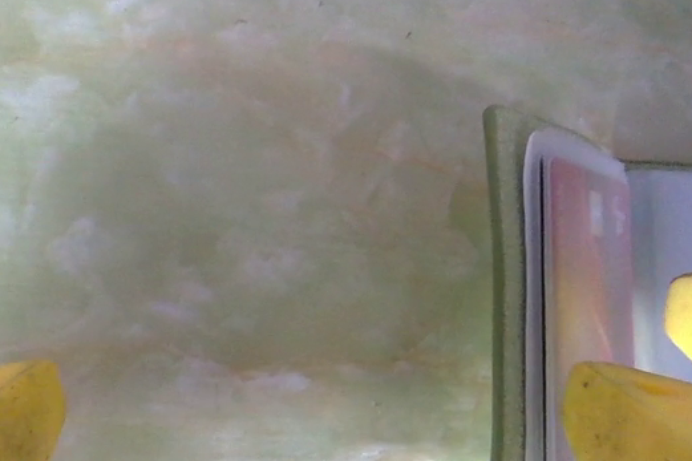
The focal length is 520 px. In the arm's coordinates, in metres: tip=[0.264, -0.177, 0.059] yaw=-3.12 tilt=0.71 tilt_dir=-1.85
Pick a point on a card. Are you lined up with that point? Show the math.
Card: at (585, 299)
Going straight down, the gripper lands at: (269, 329)
Error right in the picture ≈ 0.073 m
Error up in the picture ≈ 0.008 m
Picture right, in the arm's axes = (cos(yaw), sin(yaw)) = (cos(-3.12), sin(-3.12)) = (-1.000, -0.022)
Picture up, in the arm's axes = (-sin(yaw), cos(yaw)) = (0.022, -1.000)
Move = error right × picture right + error up × picture up = 0.073 × (-1.000, -0.022) + 0.008 × (0.022, -1.000) = (-0.073, -0.010) m
Goal = tip + move = (0.264, -0.177) + (-0.073, -0.010) = (0.191, -0.187) m
Distance to move = √((-0.073)² + (-0.010)²) = 0.074 m
Lined up (within 0.02 m)? 0.074 ≥ 0.02, so no
